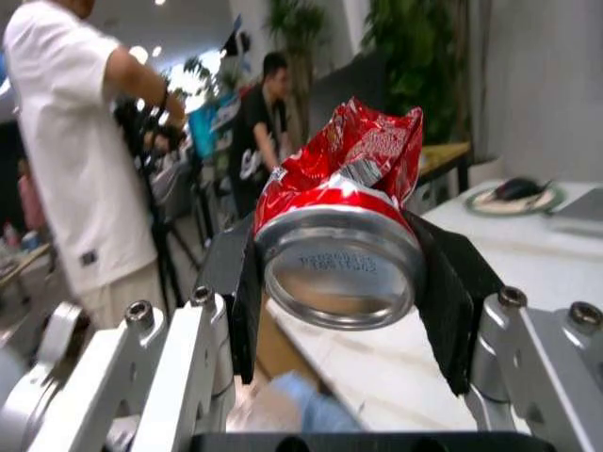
pixel (565, 114) z distance from camera - 2.12 m.
3D distance between pixel (565, 114) and pixel (585, 215) - 2.11 m.
pixel (290, 30) depth from viewpoint - 3.54 m.
nearer the camera, pixel (459, 120) or pixel (322, 340) - Pixel (322, 340).
distance camera to pixel (439, 88) - 2.44 m.
pixel (585, 215) z distance from camera - 0.59 m.
camera-to-pixel (454, 58) distance - 2.40 m.
pixel (454, 58) to pixel (459, 120) dist - 0.37 m.
